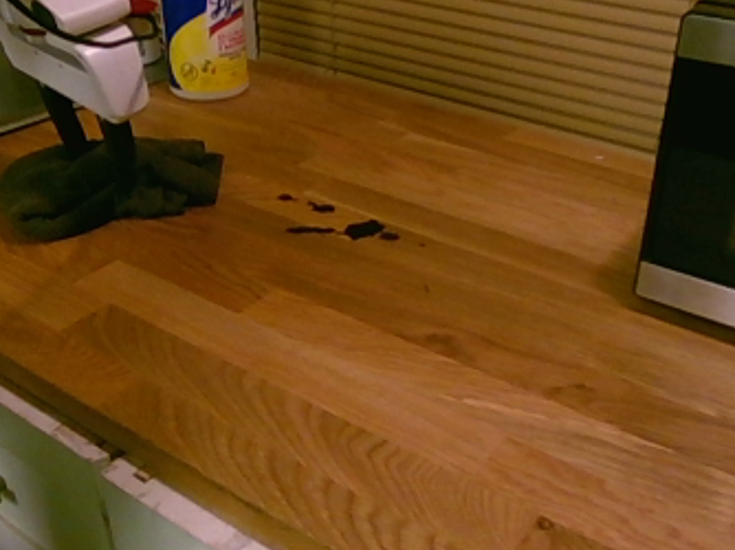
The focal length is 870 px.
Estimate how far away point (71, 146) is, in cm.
86.6
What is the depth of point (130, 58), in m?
0.72
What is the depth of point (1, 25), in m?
0.81
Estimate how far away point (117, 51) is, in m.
0.71
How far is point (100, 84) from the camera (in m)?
0.71
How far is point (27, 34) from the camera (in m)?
0.74
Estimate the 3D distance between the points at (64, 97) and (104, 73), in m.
0.15
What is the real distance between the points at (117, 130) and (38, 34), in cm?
10.3
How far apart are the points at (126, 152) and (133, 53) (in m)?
0.11
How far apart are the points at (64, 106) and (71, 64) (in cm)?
11.3
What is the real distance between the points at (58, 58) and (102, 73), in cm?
7.5
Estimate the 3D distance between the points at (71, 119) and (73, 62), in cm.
12.8
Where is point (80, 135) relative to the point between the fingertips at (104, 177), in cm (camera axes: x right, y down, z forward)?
-2.7, -4.2, 0.8
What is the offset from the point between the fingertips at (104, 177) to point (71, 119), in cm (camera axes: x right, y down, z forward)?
-3.1, -5.6, -0.5
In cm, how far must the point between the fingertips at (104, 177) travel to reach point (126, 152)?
7.1
